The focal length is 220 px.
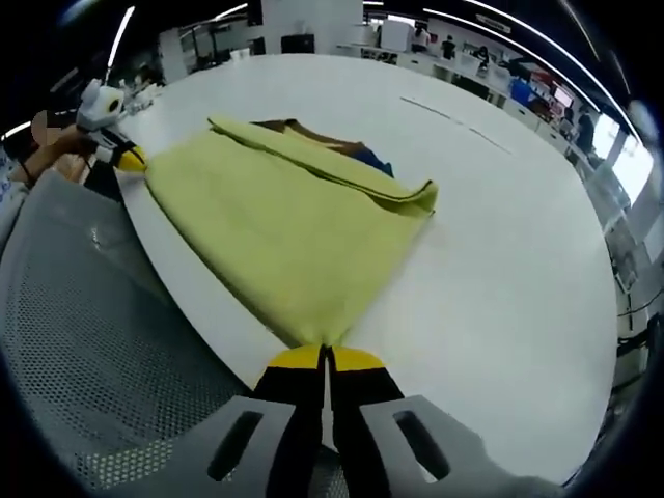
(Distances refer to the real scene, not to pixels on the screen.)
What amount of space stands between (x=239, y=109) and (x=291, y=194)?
32.5 centimetres

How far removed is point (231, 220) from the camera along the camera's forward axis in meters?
0.186

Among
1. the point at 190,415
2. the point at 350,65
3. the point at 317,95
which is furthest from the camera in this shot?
the point at 350,65

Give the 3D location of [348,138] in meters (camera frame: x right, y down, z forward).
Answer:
(0.028, -0.157, 0.280)

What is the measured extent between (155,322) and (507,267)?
1.131 ft

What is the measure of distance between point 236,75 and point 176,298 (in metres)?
0.917

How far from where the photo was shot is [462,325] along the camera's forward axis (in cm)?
14.3

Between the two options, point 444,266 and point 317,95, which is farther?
point 317,95

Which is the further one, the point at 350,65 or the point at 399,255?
the point at 350,65

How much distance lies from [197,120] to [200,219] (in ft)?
1.106

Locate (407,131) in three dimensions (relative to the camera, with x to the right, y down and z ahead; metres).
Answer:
(0.130, -0.195, 0.306)

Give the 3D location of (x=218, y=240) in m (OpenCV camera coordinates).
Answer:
(-0.095, -0.009, 0.175)

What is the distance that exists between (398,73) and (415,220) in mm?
822

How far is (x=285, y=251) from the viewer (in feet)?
0.545

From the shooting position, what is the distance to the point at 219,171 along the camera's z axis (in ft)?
0.736

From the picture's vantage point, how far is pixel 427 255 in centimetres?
17.8

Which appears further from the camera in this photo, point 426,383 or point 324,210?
point 324,210

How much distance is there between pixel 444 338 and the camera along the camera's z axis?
13.9 centimetres

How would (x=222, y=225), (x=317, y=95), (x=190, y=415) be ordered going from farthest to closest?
(x=317, y=95) > (x=222, y=225) > (x=190, y=415)

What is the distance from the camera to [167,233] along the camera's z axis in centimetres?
18.7

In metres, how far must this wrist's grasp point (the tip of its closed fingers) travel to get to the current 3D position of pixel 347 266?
0.053

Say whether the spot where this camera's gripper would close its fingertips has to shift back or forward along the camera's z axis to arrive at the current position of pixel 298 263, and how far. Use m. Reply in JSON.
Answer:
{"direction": "forward", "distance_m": 0.033}

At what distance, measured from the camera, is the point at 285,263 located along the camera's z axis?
161 millimetres

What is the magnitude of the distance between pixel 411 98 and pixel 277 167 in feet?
1.443

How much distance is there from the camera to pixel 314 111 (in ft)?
1.104

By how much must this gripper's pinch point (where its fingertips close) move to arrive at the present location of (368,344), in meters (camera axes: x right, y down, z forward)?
(0.017, 0.009, 0.011)

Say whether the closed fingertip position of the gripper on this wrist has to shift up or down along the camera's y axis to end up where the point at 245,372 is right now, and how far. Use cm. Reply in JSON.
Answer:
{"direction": "down", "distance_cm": 2.8}
